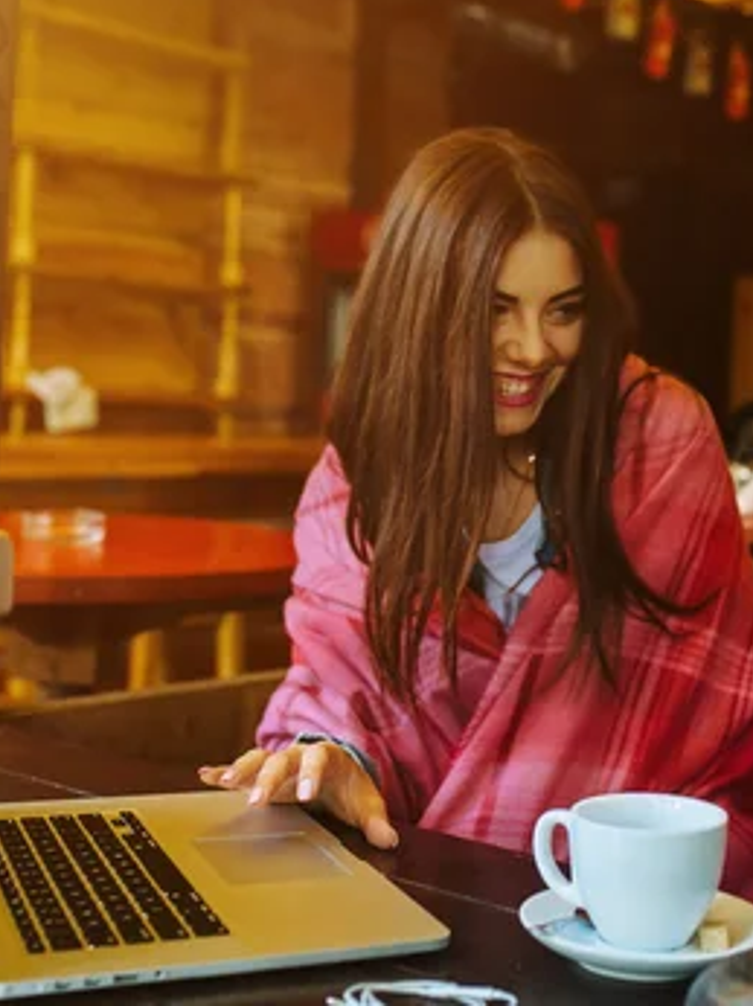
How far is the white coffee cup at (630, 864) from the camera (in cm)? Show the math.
Opposite edges: (531, 853), (725, 853)
True span ≈ 11.8 cm
Apparent span = 725 - 531 = 194 px
Focal length ≈ 1540 px
Depth = focal length × true span / apparent span = 1540 × 11.8 / 194 = 93.7 cm
